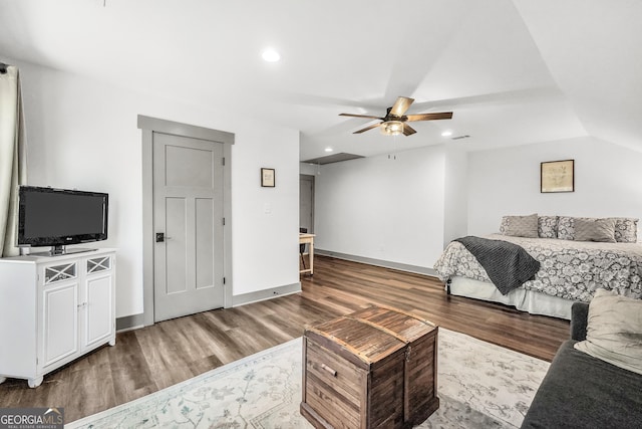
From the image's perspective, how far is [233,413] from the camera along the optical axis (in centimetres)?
174

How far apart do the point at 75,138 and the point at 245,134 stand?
5.74 ft

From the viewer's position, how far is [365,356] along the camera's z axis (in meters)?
1.38

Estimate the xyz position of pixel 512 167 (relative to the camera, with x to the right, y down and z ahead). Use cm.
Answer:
(369, -91, 538)

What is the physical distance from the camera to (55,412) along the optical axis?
1696 mm

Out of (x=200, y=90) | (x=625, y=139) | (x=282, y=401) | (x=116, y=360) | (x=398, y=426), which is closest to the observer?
(x=398, y=426)

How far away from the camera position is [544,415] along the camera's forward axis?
109 centimetres

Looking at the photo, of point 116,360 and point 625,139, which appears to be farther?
point 625,139

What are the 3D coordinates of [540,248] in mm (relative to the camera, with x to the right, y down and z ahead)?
(2788, 434, 3543)

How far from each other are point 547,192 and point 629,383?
4717mm

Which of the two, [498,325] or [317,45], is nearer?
[317,45]

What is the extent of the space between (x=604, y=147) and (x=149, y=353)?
6.76m

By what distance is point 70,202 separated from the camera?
7.73 feet

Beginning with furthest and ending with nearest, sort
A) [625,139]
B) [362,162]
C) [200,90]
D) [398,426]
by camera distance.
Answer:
[362,162] > [625,139] > [200,90] > [398,426]

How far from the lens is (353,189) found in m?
7.05

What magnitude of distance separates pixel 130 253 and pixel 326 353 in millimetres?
2469

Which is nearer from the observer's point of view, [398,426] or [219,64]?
[398,426]

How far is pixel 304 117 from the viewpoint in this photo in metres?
3.66

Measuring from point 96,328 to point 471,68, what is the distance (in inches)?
154

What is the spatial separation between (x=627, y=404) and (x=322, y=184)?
23.1 feet

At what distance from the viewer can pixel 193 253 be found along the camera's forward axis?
133 inches

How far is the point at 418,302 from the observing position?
387cm

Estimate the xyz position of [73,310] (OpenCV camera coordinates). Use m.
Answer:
(-1.98, 0.77, 2.23)
